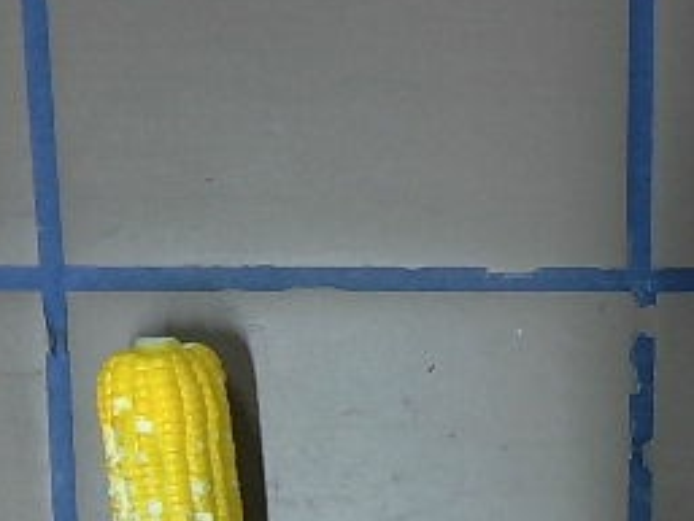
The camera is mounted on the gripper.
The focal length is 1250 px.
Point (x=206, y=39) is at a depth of 0.516m.
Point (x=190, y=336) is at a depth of 0.524m.
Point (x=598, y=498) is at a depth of 0.503m.
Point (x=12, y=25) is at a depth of 0.526m.
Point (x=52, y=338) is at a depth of 0.531m.
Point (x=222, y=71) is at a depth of 0.516m.
